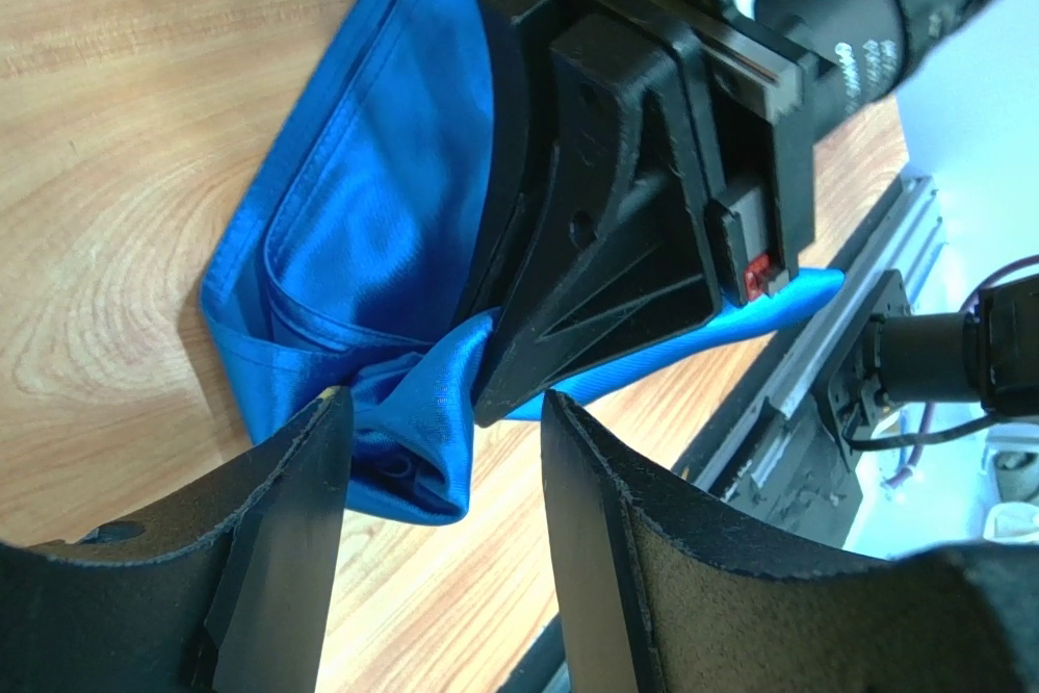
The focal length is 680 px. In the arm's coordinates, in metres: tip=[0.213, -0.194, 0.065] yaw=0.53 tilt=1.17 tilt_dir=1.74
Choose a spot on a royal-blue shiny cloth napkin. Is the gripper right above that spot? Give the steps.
Royal-blue shiny cloth napkin: at (336, 275)
Where the gripper would land: (385, 413)
Offset right in the image ≈ 0.005 m, ignoring height (the point only appears left of the landing spot because of the viewpoint)
Offset up in the image ≈ 0.041 m
Image right, in the arm's axes = (cos(yaw), sin(yaw)) = (cos(0.53), sin(0.53)) = (0.863, 0.506)
Image up, in the arm's axes = (-sin(yaw), cos(yaw)) = (-0.506, 0.863)
Move = offset right * image right + offset up * image up = 0.005 * (0.863, 0.506) + 0.041 * (-0.506, 0.863) = (-0.016, 0.038) m
Target = tip + move = (0.213, -0.194) + (-0.016, 0.038) = (0.197, -0.156) m
Length of the move = sqrt((-0.016)^2 + 0.038^2) = 0.041 m
Lined up (within 0.02 m)? 0.041 >= 0.02, so no
